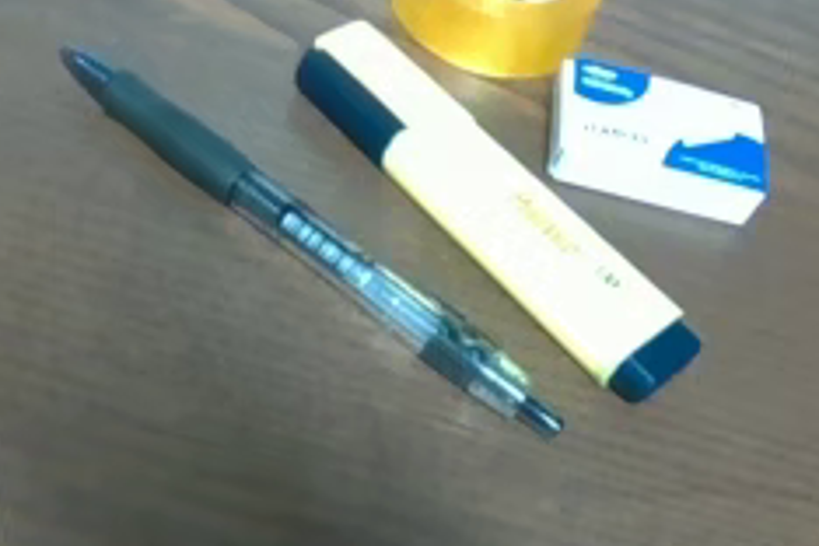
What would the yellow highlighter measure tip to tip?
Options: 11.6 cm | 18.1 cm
11.6 cm

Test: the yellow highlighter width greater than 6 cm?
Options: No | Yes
No

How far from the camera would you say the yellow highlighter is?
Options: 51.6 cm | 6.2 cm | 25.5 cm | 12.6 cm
25.5 cm

